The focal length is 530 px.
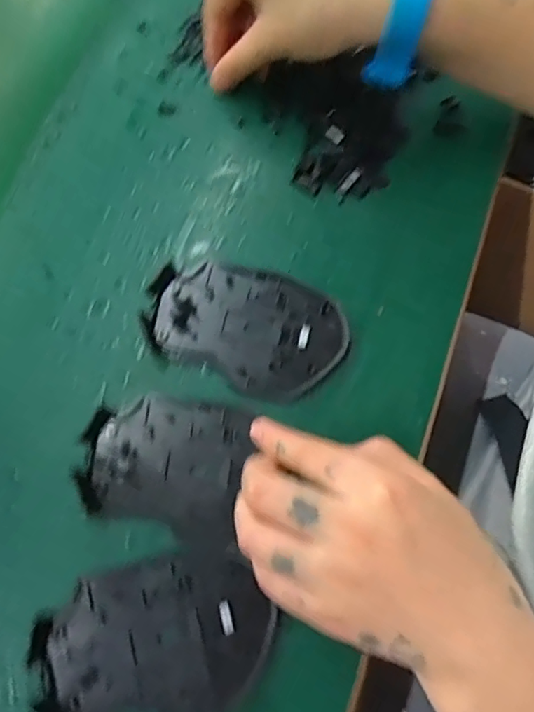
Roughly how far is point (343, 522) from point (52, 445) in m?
0.17

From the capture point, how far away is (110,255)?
331 mm

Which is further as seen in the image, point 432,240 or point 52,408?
point 432,240

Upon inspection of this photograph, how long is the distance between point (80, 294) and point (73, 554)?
5.85 inches

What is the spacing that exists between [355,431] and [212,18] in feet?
0.89

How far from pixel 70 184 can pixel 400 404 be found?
0.25 meters

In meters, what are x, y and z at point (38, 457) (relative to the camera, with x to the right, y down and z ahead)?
(-0.128, 0.057, 0.298)

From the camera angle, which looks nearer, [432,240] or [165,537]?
[165,537]

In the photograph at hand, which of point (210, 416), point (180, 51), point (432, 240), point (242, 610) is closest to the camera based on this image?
point (242, 610)

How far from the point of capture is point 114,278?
1.067ft

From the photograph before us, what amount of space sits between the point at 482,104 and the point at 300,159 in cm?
12.7

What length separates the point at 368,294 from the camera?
32.3 centimetres

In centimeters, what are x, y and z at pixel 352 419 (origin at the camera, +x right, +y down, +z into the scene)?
(4.8, 3.6, 30.0)

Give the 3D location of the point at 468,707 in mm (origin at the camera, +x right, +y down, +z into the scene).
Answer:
(83, 144, 219)

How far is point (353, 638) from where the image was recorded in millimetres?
229

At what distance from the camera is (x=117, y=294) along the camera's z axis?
322 mm

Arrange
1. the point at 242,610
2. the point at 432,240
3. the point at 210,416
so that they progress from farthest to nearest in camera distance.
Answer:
the point at 432,240, the point at 210,416, the point at 242,610

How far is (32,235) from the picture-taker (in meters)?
0.34

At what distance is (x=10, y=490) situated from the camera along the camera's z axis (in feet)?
0.97

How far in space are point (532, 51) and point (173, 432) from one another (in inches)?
11.64

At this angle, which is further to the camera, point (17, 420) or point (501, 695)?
point (17, 420)

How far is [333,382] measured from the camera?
0.999 feet

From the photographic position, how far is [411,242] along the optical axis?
34.0cm
